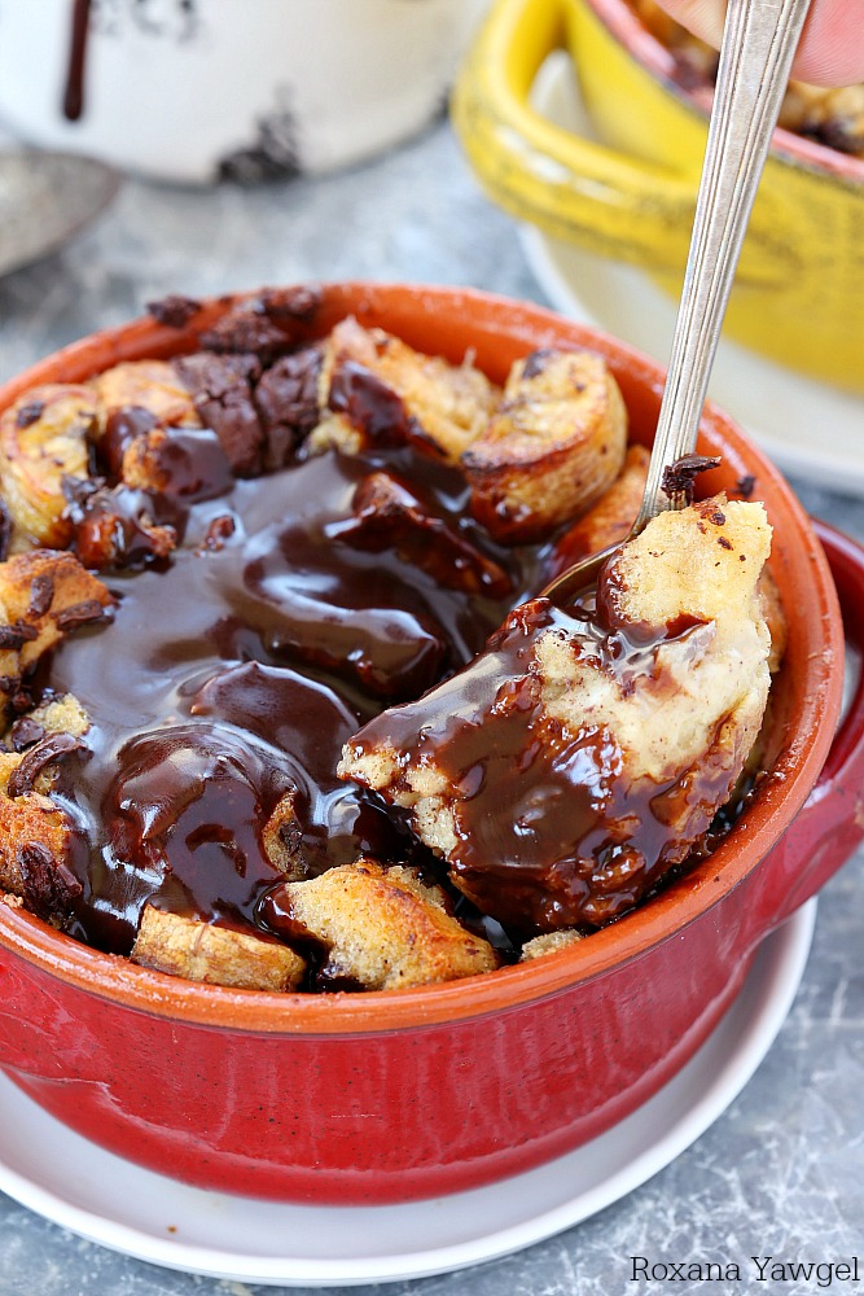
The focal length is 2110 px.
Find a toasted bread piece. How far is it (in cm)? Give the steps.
Pixel: (588, 730)
Endpoints: (452, 866), (767, 555)
Apparent size = √((767 − 452)² + (866 − 555)²) = 443 px
True size ≈ 6.3 cm
Distance = focal length × true size ÷ apparent size = 2110 × 6.3 ÷ 443 = 30.0 cm
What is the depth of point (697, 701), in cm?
29.6
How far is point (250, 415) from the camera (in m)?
0.362
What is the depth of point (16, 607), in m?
0.332
